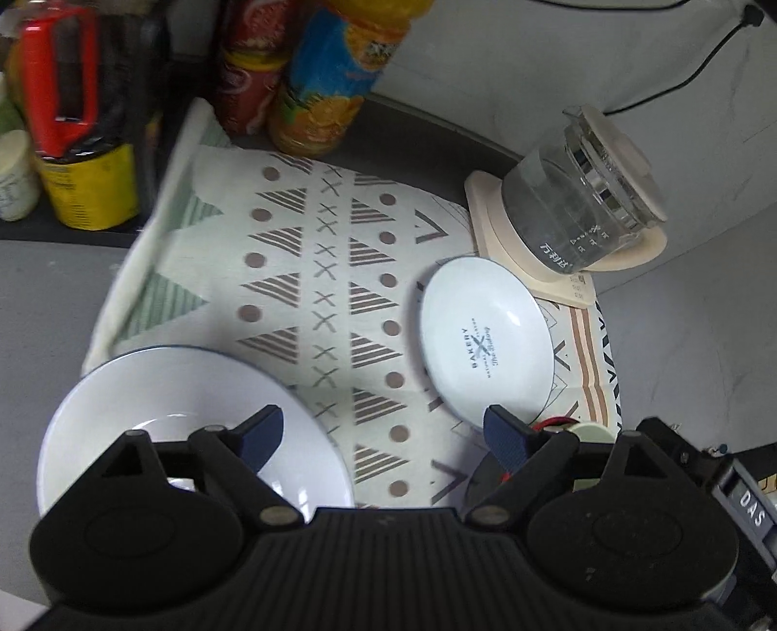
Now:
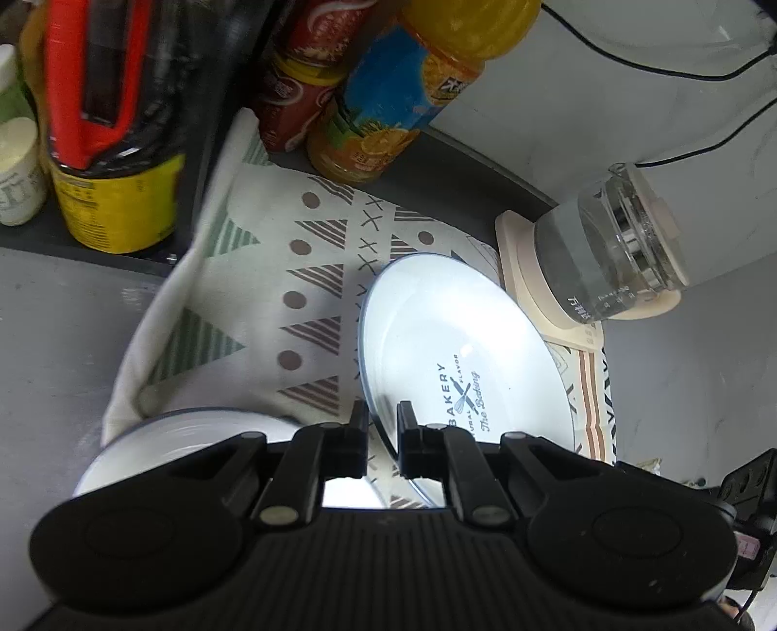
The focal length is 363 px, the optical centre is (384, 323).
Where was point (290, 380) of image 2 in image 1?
[249, 331]
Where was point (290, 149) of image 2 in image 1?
[252, 132]
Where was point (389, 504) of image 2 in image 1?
[353, 455]
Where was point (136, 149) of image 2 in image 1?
[100, 137]
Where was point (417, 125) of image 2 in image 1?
[358, 92]
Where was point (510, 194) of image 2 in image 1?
[476, 153]
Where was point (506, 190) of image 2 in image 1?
[474, 152]
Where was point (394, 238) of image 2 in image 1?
[354, 201]
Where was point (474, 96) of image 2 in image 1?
[422, 63]
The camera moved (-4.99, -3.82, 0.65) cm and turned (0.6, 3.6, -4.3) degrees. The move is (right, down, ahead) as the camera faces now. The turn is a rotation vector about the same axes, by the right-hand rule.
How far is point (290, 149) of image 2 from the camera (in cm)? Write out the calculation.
Match in image 1: (252, 132)
Lens distortion: too large to triangulate
Estimated depth ≈ 29.0 cm
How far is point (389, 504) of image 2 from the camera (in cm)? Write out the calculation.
Match in image 1: (353, 455)
Lens distortion: too large to triangulate
Estimated depth ≈ 24.9 cm
